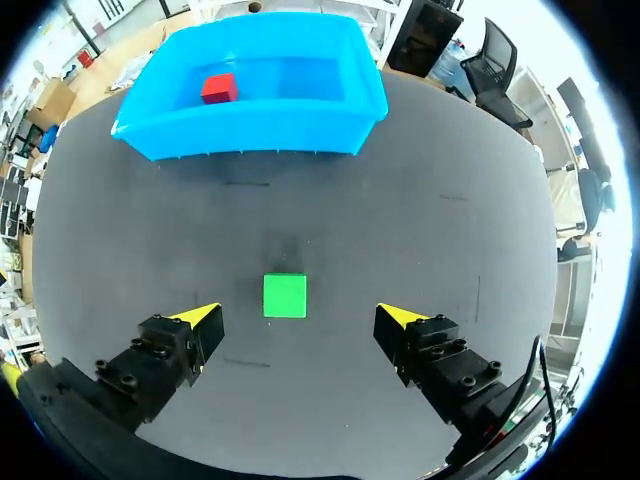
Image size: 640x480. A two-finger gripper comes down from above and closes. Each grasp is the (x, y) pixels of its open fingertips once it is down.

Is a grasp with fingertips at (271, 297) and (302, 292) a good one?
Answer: No

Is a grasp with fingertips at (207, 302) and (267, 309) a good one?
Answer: No

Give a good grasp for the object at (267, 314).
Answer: [[254, 291], [319, 293]]

